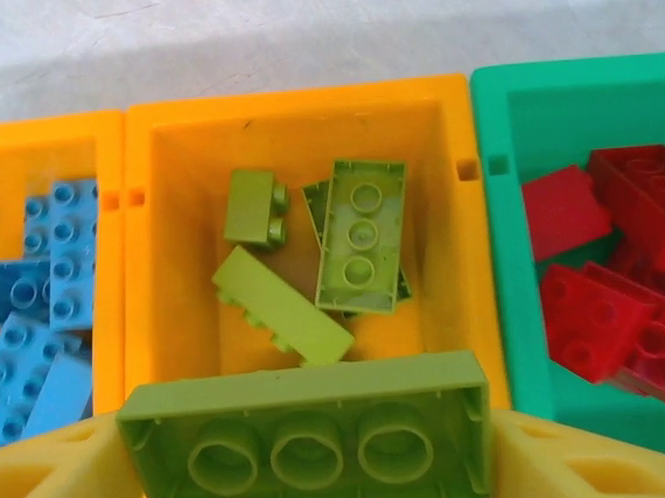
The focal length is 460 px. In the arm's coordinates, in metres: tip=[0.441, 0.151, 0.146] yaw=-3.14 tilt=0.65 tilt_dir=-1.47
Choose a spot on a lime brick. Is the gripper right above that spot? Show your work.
Lime brick: pixel (307, 447)
Going straight down, the gripper lands at: (308, 434)
Offset right in the image ≈ 0.000 m
Offset up in the image ≈ -0.001 m
Image right, in the arm's axes = (cos(yaw), sin(yaw)) = (cos(-3.14), sin(-3.14)) = (-1.000, -0.002)
Image up, in the arm's axes = (-sin(yaw), cos(yaw)) = (0.002, -1.000)
Move = offset right * image right + offset up * image up = 0.000 * (-1.000, -0.002) + (-0.001) * (0.002, -1.000) = (0.000, 0.001) m
New position = tip + move = (0.441, 0.151) + (0.000, 0.001) = (0.441, 0.152) m
Length of the move = sqrt(0.000^2 + 0.001^2) = 0.001 m
Lined up (within 0.02 m)? 0.001 < 0.02, so yes
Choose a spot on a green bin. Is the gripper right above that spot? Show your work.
Green bin: pixel (540, 79)
Going straight down, the gripper lands at: (308, 434)
Offset right in the image ≈ 0.075 m
Offset up in the image ≈ 0.104 m
Image right, in the arm's axes = (cos(yaw), sin(yaw)) = (cos(-3.14), sin(-3.14)) = (-1.000, -0.002)
Image up, in the arm's axes = (-sin(yaw), cos(yaw)) = (0.002, -1.000)
Move = offset right * image right + offset up * image up = 0.075 * (-1.000, -0.002) + 0.104 * (0.002, -1.000) = (-0.075, -0.104) m
New position = tip + move = (0.441, 0.151) + (-0.075, -0.104) = (0.366, 0.047) m
Length of the move = sqrt((-0.075)^2 + (-0.104)^2) = 0.128 m
Lined up (within 0.02 m)? 0.128 >= 0.02, so no
